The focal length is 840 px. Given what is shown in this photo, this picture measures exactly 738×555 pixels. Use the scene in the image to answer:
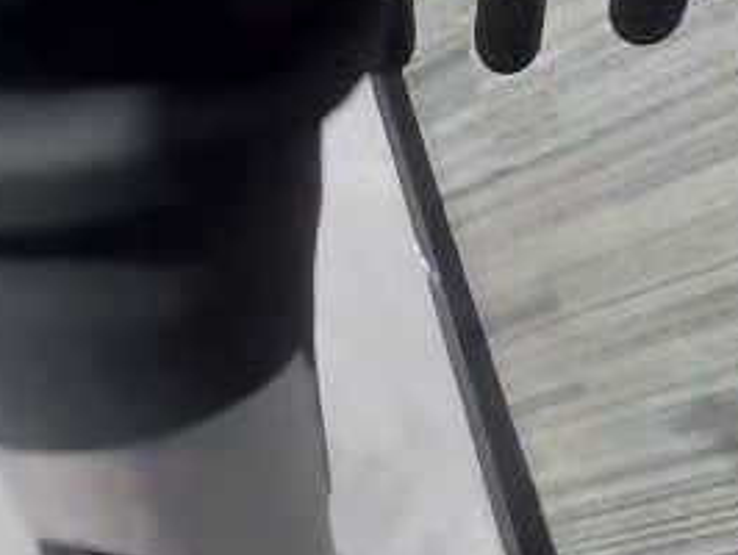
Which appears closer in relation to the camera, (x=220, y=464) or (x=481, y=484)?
(x=220, y=464)

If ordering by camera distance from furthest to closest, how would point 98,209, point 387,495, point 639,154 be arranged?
1. point 639,154
2. point 387,495
3. point 98,209

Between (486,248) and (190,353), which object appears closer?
(190,353)

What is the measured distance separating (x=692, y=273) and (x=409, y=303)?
22.2 cm

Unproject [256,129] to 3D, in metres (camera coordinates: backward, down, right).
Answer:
(-0.053, -0.009, -0.007)

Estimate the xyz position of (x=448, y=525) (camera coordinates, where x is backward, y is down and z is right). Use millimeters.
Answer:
(-578, 170, 54)

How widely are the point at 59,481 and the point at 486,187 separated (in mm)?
707

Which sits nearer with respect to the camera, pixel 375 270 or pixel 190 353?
pixel 190 353

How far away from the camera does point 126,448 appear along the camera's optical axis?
6.2 centimetres

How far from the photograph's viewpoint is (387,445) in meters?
0.56

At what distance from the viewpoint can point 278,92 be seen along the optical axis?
5.4 centimetres

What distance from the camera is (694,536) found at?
0.63m

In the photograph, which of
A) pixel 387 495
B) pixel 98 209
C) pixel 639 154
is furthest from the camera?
pixel 639 154

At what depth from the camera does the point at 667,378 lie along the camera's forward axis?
2.127 feet

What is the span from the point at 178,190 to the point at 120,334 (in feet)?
0.04

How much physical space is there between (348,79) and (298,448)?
0.03 metres

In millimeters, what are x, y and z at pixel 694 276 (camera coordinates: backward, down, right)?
(-646, -2, 254)

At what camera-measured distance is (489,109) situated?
0.76 metres

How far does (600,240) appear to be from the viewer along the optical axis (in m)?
0.69

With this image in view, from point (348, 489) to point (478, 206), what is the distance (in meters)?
0.34

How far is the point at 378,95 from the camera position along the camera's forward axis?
789mm

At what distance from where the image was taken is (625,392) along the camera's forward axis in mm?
664

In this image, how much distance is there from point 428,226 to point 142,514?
2.277 ft
